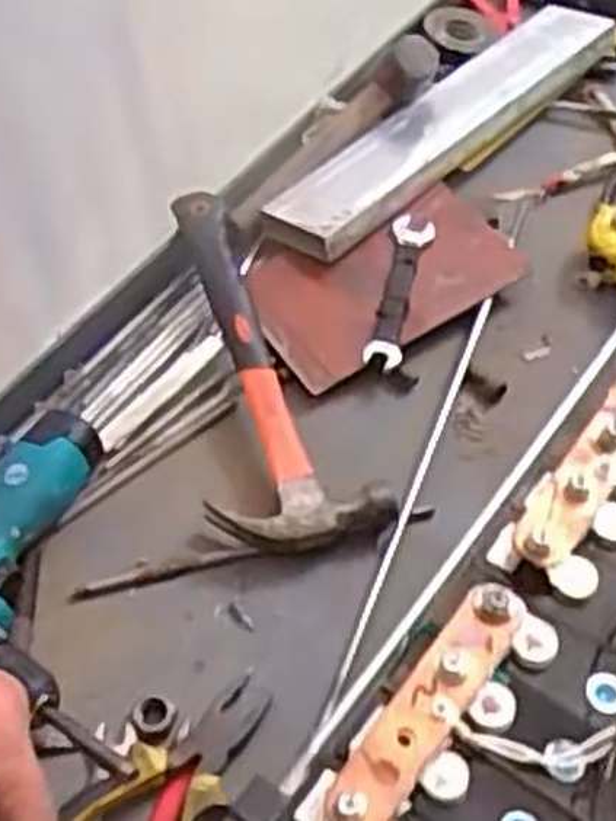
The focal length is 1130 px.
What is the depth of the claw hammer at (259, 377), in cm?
84.9
